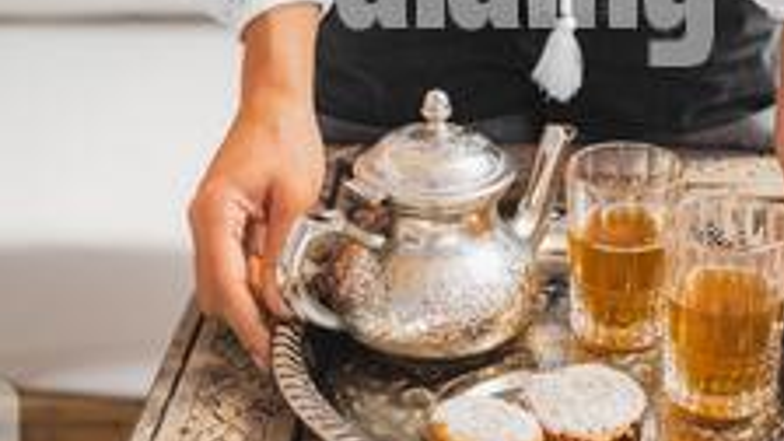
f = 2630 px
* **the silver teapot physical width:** 0.17 m.
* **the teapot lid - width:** 0.08 m.
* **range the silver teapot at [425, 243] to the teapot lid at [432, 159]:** 0.04 m.
